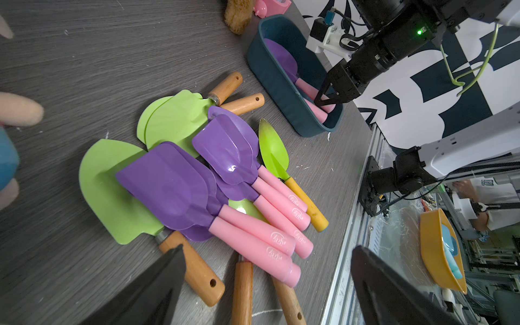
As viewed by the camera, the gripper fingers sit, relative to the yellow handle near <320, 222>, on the left.
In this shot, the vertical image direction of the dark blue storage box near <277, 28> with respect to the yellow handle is up.
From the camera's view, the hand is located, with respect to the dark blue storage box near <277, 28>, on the left.
